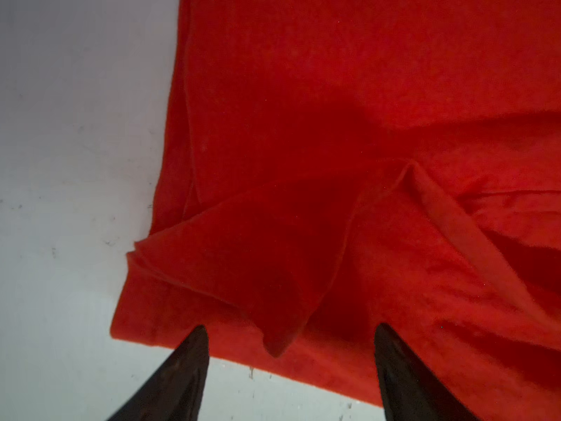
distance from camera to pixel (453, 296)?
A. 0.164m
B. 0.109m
B
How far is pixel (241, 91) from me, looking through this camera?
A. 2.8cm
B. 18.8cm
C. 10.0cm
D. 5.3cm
C
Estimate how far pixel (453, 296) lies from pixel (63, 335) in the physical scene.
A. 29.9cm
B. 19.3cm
B
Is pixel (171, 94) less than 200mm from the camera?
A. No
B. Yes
B
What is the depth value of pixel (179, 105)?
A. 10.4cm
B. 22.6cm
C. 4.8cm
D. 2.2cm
A
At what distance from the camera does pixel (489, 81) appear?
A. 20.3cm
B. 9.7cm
B
